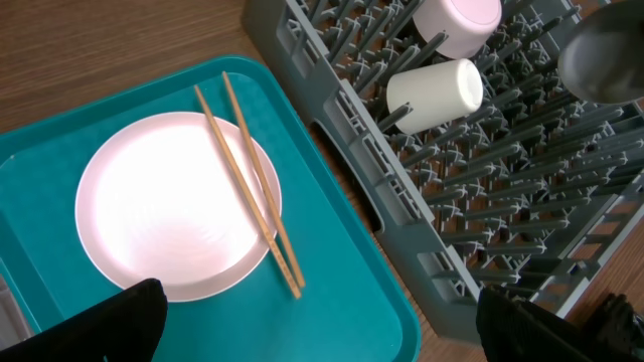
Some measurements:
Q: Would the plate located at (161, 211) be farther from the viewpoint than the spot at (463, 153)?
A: nope
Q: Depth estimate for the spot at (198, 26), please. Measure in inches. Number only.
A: 15
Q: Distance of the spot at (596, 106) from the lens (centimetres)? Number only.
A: 51
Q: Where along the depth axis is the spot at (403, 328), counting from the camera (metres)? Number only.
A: 0.38
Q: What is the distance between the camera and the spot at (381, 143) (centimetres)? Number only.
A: 31
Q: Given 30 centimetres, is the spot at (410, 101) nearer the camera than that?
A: nope
